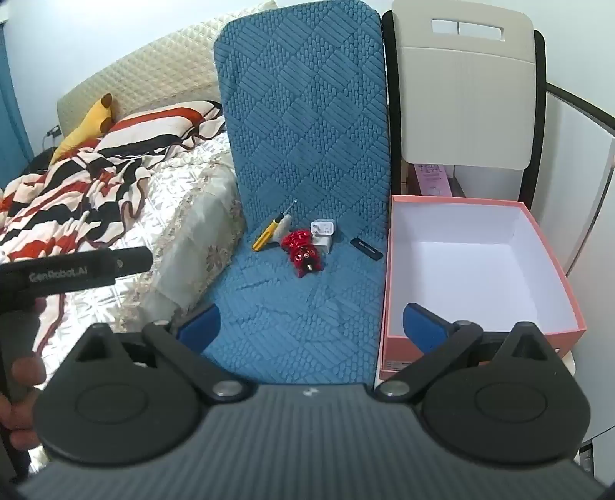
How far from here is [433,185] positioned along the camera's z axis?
1.253 m

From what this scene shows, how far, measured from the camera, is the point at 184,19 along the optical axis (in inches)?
40.61

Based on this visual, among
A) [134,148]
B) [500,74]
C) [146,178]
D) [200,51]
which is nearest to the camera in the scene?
[500,74]

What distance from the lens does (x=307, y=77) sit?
1.612 ft

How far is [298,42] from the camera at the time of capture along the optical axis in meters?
0.455

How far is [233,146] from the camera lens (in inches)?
24.16

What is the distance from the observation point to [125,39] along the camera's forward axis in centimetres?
108.8

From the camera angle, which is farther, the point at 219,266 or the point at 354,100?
the point at 219,266

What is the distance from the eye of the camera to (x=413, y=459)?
35 mm

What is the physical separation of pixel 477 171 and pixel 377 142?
2.691 ft

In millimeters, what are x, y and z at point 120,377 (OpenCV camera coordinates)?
(-46, 34, 50)

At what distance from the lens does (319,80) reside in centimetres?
49.0

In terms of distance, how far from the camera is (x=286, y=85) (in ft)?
1.676

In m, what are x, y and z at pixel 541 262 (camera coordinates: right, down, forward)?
(0.429, 0.052, 0.401)

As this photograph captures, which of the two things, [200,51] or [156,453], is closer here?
[156,453]

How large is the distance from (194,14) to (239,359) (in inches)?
60.31

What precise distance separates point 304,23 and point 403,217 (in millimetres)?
449

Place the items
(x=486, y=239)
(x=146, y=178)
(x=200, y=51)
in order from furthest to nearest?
(x=200, y=51) → (x=146, y=178) → (x=486, y=239)

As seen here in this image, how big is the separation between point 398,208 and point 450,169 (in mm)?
1111

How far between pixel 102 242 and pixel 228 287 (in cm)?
29.4

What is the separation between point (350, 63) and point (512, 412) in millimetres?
543

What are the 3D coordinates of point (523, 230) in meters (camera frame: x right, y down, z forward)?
(0.454, -0.010, 0.485)

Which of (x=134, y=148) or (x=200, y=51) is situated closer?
(x=134, y=148)
